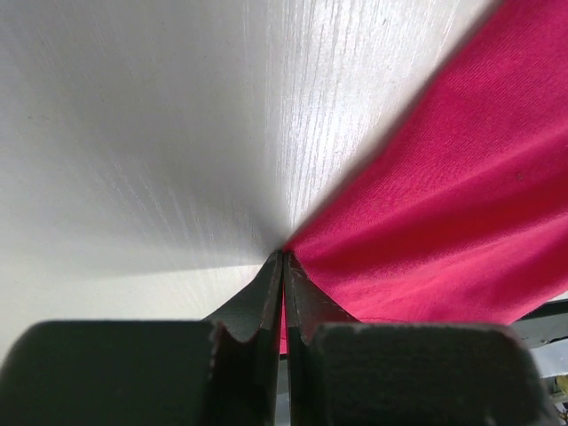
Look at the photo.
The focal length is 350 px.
Seen from the camera, the spot at [506, 149] lies at a depth of 10.0 centimeters.
Relative to the camera, the spot at [121, 236] sits at a depth of 11.3 centimeters.
Compared with the spot at [288, 124], the spot at [370, 283] is farther from the lens by 6.5 centimeters.
Measured from the camera, the spot at [247, 244] is 12.9 centimeters away.
The spot at [322, 166] lies at roughly 10.1 centimeters from the camera.
